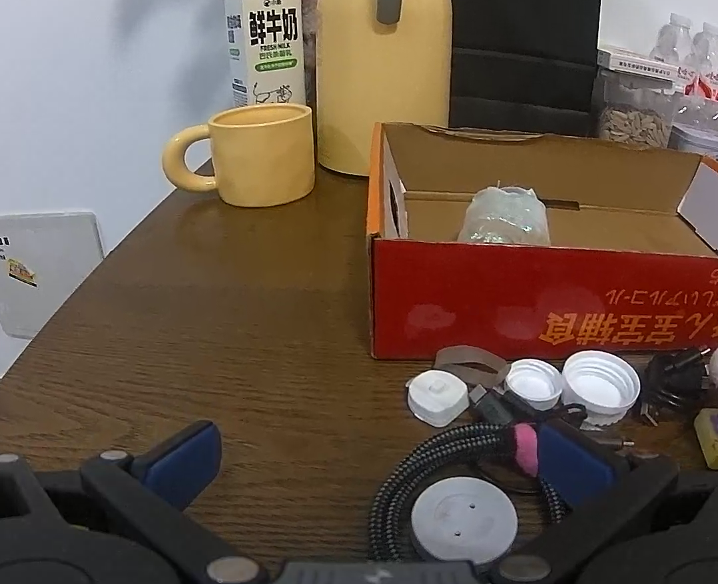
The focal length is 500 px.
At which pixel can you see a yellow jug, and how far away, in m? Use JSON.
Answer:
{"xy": [383, 31], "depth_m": 0.408}

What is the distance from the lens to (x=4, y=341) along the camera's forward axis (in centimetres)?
108.2

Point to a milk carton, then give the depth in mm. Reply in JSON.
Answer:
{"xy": [267, 37], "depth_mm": 502}

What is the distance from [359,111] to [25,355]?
356 mm

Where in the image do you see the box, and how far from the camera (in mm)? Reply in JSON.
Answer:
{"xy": [583, 311], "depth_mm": 232}

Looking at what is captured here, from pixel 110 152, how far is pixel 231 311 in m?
0.66

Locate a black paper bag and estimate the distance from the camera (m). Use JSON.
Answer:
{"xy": [523, 11], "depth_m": 0.505}

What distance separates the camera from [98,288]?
1.076 feet

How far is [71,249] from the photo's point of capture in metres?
0.89

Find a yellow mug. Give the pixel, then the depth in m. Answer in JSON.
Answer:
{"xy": [257, 164], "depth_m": 0.413}

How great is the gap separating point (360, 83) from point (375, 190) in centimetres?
22.3

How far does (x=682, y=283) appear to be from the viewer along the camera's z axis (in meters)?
0.22

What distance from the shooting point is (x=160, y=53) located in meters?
0.68

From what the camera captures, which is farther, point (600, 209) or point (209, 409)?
point (600, 209)

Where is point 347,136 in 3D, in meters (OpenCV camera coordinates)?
(-0.012, -0.153, 0.473)

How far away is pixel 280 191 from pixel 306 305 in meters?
0.17

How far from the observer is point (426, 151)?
417 millimetres

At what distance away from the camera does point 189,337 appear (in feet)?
0.92

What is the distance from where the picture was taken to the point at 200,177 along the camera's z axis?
0.45 m

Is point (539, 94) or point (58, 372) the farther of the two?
point (539, 94)

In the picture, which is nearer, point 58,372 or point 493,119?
point 58,372

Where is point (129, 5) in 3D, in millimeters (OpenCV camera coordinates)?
(-370, -458, 638)

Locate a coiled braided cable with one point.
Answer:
(417,457)
